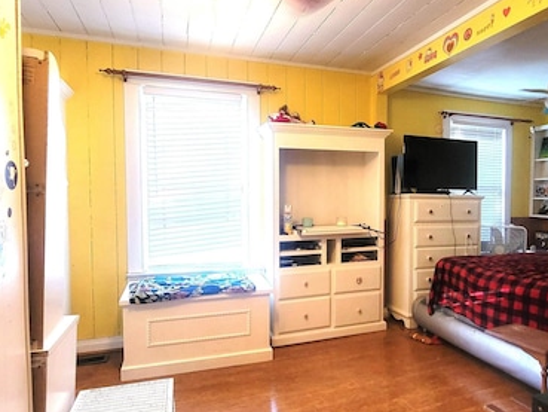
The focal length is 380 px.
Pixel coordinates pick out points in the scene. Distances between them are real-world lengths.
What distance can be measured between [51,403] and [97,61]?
2.58 meters

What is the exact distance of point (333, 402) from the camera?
7.25 feet

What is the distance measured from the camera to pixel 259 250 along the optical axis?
3460mm

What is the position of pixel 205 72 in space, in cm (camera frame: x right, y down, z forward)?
(-54, -112, 337)

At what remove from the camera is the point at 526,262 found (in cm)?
279

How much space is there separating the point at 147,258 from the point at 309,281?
4.47 ft

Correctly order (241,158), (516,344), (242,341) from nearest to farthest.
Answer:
(516,344), (242,341), (241,158)

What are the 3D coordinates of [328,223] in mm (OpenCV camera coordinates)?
(563, 182, 3676)

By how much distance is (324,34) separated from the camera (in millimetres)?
2884

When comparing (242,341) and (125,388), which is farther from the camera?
(242,341)

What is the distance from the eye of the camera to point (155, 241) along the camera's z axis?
337cm

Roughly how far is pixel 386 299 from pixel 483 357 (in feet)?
4.12

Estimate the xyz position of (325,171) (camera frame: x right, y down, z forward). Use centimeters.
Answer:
(53, -32, 366)

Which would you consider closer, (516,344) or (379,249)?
(516,344)

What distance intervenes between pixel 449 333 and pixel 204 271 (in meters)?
2.09

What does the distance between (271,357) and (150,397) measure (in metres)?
1.44

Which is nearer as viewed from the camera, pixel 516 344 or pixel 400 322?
pixel 516 344

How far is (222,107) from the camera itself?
3451 mm

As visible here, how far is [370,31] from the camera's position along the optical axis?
2.79 m

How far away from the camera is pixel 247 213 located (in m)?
3.52

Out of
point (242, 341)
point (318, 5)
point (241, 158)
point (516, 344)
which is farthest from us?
point (241, 158)

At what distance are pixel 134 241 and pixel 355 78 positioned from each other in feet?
8.20

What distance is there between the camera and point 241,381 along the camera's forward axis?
8.44 feet
